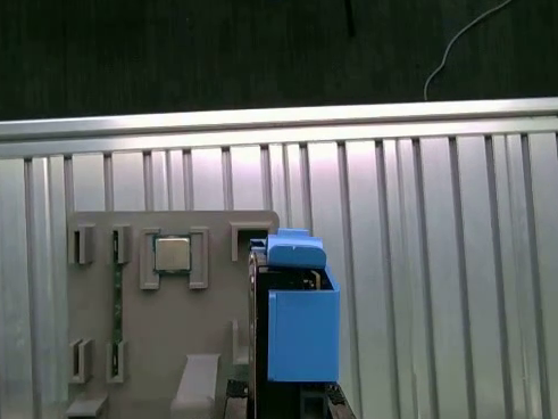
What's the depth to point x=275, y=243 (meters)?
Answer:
It's roughly 0.129 meters from the lens.
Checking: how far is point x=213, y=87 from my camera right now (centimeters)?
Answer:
About 126.2 centimeters.
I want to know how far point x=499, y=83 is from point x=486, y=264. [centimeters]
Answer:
Somewhere around 108.3 centimeters.
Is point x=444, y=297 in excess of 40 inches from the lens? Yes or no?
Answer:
no
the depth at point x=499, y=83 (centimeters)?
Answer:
Close to 136.2 centimeters.
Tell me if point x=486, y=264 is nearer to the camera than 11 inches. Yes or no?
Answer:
no
